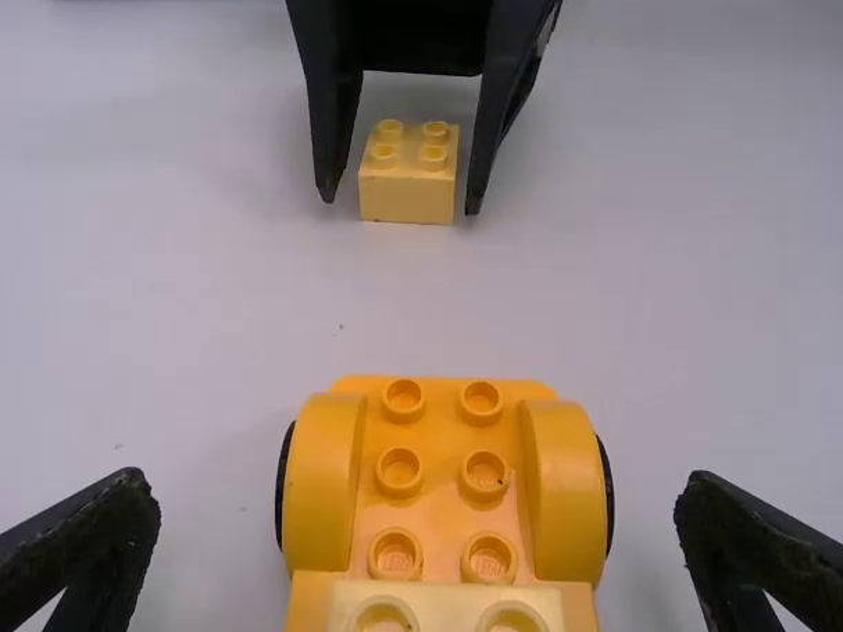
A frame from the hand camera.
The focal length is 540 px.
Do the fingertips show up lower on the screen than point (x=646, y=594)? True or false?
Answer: False
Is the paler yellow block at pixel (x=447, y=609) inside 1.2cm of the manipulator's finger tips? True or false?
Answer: False
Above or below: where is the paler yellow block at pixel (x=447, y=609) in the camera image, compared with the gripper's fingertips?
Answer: Below
